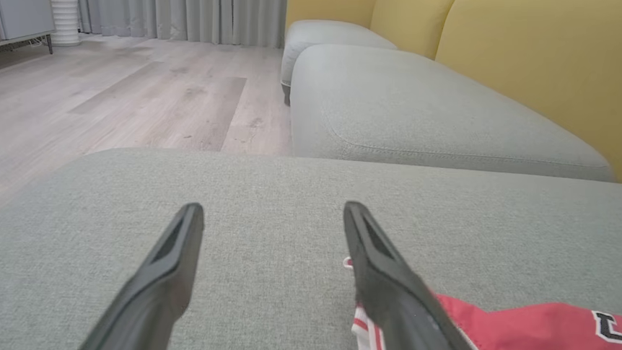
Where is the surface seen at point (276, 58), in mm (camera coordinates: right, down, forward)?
(-302, -1013, 3065)

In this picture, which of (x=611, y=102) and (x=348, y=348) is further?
(x=611, y=102)

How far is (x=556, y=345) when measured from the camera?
0.643 feet

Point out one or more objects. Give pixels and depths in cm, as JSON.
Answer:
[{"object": "wood floor", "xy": [29, 107], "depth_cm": 146.1}]

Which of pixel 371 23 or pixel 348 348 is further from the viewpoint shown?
pixel 371 23

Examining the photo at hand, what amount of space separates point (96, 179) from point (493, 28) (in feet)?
4.235

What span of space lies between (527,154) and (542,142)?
0.060m

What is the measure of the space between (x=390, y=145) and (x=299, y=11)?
259.1 cm

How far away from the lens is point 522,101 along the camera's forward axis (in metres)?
1.034

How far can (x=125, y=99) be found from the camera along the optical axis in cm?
170.0

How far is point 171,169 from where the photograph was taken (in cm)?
38.3

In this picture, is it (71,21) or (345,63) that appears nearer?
(345,63)

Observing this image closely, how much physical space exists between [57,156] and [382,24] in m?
2.113

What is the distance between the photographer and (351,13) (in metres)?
2.784

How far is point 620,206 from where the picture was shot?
16.48 inches

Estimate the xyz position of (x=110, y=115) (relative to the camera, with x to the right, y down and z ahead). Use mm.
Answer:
(-891, -270, 1486)

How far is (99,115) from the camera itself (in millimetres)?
1470

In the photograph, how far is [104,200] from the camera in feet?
1.038
